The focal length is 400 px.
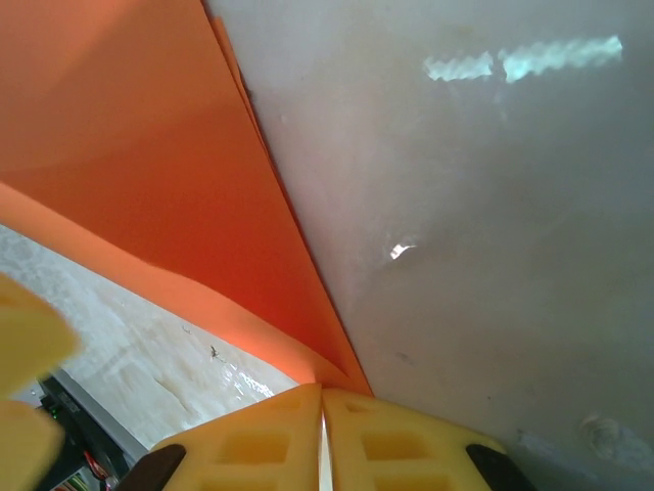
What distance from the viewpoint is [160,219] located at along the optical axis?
93 millimetres

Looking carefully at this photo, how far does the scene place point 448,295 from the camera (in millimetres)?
59

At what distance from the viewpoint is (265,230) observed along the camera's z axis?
0.076m

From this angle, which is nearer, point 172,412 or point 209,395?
point 209,395

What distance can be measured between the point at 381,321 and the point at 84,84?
8.5cm

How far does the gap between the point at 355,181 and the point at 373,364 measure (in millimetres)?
35

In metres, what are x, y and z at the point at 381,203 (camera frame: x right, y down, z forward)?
(0.008, -0.007, 0.060)

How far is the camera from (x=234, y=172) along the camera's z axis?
0.074m

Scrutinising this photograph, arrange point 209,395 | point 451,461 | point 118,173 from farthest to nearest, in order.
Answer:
point 209,395 > point 118,173 > point 451,461

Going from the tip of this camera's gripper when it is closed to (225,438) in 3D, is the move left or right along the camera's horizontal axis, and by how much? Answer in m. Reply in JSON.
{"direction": "left", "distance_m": 0.018}

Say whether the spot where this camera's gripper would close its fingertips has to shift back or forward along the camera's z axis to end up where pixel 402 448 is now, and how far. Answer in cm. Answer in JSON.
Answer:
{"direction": "back", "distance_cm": 2.3}

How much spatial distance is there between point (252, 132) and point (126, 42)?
33 mm

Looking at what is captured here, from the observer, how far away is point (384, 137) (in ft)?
0.183

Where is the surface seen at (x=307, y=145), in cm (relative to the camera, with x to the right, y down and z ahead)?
(-0.3, -1.7, 6.5)

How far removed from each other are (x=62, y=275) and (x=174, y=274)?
149mm

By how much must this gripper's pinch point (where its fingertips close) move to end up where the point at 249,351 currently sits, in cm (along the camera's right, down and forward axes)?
(-2.0, -1.0, 0.7)

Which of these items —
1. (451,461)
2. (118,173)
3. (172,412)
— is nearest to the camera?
(451,461)

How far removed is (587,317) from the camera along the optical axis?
0.156 feet

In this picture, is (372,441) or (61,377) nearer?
(372,441)

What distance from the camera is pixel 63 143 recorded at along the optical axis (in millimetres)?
104

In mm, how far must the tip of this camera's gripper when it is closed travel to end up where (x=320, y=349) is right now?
19

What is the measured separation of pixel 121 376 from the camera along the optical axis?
21.5cm

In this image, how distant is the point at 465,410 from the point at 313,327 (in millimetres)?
31

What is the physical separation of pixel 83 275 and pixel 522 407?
0.188 m

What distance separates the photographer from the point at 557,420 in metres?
0.056

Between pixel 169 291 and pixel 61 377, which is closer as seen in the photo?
pixel 169 291

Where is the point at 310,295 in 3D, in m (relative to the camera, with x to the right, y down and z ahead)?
(-0.003, 0.009, 0.077)
